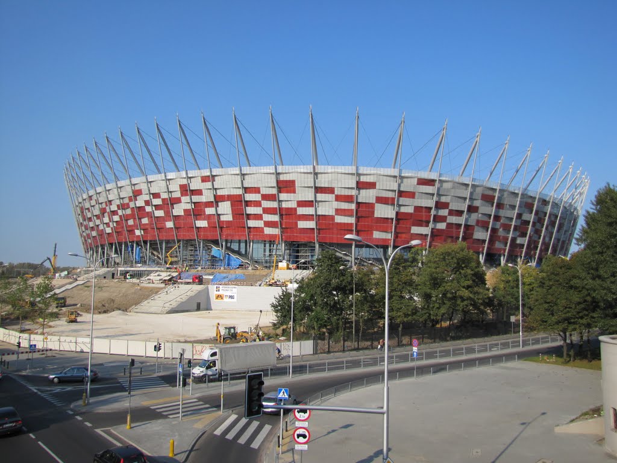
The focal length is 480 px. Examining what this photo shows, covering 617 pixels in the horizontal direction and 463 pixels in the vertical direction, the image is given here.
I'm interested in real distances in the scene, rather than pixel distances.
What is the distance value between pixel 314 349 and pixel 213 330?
59.4 ft

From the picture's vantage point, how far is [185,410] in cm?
2550

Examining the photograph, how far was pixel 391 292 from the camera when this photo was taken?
52.8m

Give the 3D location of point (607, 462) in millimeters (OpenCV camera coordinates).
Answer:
(11062, 8561, 17922)

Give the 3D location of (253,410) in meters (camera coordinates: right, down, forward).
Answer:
(-1.51, 4.98, 13.43)

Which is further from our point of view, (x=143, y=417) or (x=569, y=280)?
(x=569, y=280)

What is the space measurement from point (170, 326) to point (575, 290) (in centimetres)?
4608

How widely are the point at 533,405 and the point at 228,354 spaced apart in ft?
62.0

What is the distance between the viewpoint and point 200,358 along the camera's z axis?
40.1m

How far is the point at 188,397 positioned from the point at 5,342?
39266 millimetres

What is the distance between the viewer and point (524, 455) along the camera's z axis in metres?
18.6

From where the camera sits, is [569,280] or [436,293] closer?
[569,280]

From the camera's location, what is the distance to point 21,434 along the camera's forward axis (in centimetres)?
2073

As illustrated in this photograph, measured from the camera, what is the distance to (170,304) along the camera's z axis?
250 feet

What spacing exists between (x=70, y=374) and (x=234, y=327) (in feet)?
66.9

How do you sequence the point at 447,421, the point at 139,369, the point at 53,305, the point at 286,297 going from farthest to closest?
the point at 53,305
the point at 286,297
the point at 139,369
the point at 447,421

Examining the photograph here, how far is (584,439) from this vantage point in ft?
68.0

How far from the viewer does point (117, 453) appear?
51.0 feet

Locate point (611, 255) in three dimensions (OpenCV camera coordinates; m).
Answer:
(20.05, 1.58, 32.03)

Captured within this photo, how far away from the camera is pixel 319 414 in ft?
83.5

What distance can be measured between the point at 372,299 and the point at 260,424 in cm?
2866

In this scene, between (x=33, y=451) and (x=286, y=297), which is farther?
(x=286, y=297)

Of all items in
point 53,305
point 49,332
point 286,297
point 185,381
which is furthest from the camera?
point 53,305
